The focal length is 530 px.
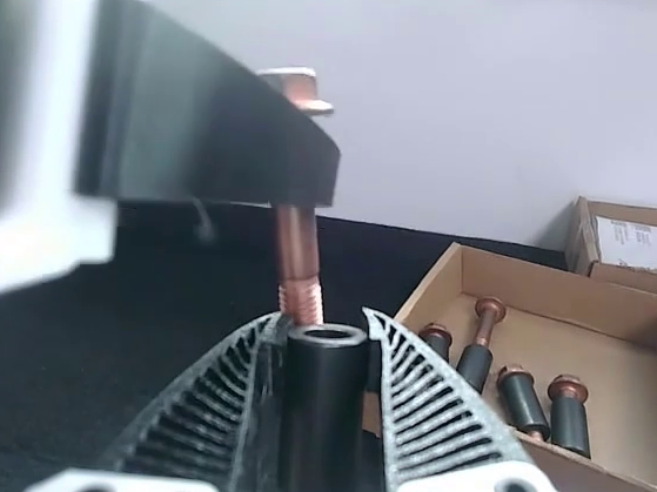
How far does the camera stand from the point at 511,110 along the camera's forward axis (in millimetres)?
436

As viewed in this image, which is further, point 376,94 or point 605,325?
point 376,94

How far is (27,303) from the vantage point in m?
0.432

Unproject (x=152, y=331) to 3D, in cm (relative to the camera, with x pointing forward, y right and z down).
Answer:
(39.5, -12.9, 6.3)

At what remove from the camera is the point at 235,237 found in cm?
51.9

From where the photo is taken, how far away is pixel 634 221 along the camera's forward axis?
0.424 m

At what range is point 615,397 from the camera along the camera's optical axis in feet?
1.019

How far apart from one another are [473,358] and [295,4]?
0.334m

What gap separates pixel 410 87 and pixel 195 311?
26.0 cm

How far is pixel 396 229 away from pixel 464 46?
0.177 meters

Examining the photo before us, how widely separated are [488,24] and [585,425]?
0.304 meters

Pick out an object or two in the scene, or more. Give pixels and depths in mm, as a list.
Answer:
- sleeve [320, 416]: 118 mm

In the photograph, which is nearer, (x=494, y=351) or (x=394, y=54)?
(x=494, y=351)

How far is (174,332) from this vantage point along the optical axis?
0.393m

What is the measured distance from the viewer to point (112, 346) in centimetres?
38.1

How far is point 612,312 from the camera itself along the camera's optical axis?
1.164 feet

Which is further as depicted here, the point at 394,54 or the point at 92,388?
the point at 394,54

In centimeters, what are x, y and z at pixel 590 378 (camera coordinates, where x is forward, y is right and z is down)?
(32.6, 16.0, 8.1)
